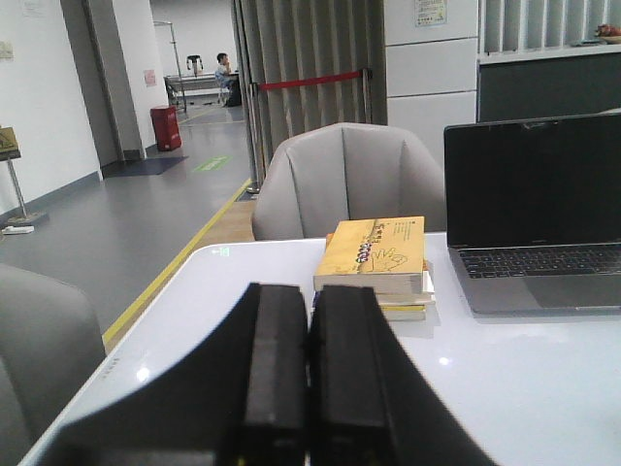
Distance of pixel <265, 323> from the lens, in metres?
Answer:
0.097 m
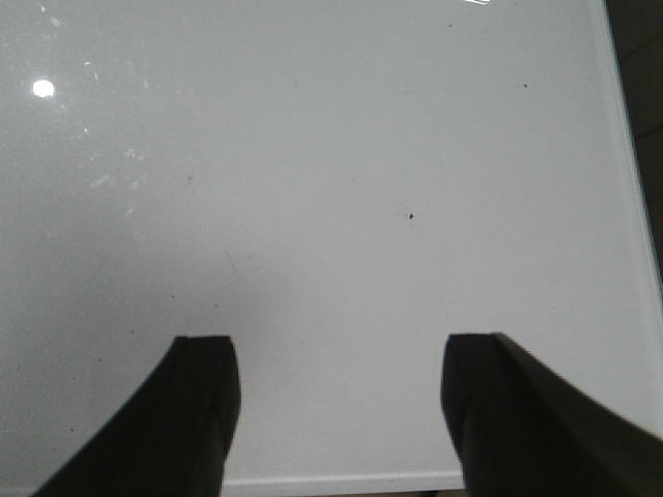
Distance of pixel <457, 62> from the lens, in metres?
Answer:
0.411 m
